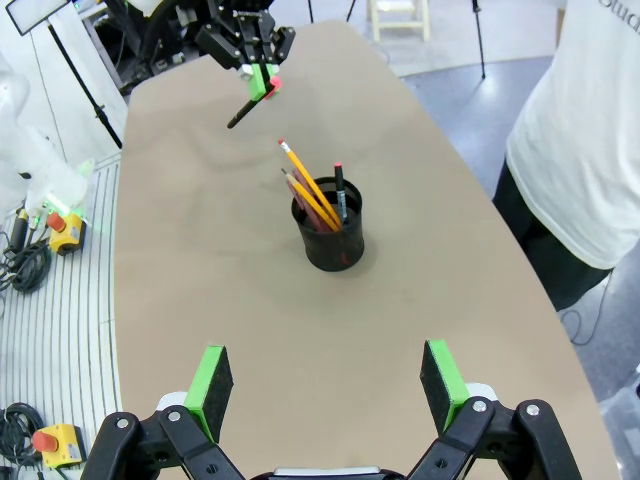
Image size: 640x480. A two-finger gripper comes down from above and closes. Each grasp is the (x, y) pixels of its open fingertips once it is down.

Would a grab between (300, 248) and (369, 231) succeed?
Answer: Yes

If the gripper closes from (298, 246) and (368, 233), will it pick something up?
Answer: Yes

